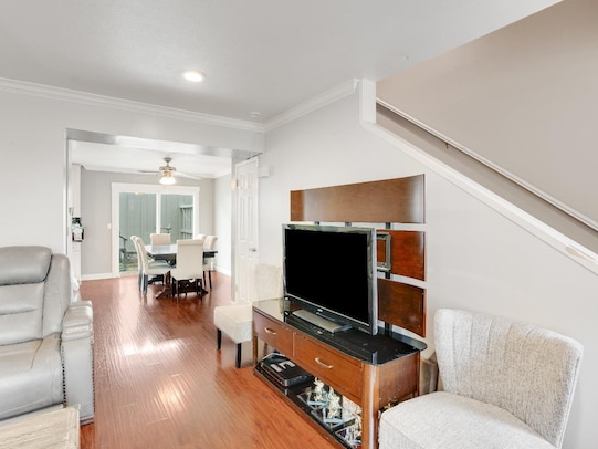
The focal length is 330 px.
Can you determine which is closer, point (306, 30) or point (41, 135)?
point (306, 30)

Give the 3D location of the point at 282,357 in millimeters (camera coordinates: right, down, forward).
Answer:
(-156, 1246, 3127)

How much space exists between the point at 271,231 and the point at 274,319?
4.89 ft

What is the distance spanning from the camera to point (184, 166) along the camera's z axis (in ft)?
23.4

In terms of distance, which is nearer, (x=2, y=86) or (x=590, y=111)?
(x=590, y=111)

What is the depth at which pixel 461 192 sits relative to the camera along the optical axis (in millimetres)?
2048

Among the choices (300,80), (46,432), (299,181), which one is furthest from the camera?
(299,181)

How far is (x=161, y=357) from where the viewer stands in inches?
130

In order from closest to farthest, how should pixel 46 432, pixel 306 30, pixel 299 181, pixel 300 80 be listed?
pixel 46 432
pixel 306 30
pixel 300 80
pixel 299 181

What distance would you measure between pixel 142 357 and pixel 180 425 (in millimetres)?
1310

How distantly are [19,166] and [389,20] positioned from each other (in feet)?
10.6

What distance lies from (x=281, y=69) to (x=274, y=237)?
191 centimetres

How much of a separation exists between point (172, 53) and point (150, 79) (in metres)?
0.55

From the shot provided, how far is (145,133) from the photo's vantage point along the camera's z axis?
3443 millimetres

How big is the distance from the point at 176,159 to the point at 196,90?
3.56m

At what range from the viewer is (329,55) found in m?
2.37

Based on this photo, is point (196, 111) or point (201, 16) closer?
point (201, 16)

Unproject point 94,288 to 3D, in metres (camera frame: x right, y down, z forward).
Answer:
(-3.97, 1.23, 6.48)

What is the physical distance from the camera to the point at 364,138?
2.74 m

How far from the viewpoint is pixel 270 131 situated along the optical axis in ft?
13.4

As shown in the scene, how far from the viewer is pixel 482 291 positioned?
1970mm

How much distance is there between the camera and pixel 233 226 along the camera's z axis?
16.2 ft

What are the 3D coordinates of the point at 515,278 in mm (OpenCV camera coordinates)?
(1171, 289, 1807)
